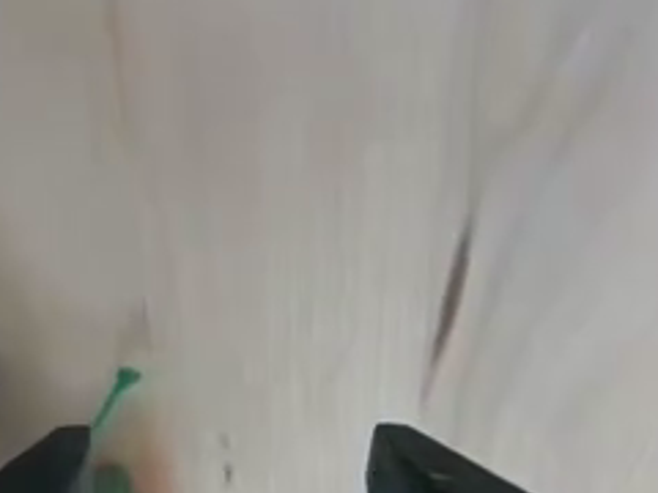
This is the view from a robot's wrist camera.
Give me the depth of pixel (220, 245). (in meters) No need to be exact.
Looks like 0.14 m.
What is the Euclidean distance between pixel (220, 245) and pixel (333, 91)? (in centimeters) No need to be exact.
My estimate is 3 cm.
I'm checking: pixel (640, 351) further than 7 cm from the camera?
yep
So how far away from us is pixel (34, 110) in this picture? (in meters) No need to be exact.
About 0.13 m.
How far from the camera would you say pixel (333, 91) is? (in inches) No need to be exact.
Depth: 5 in.
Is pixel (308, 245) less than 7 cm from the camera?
nope
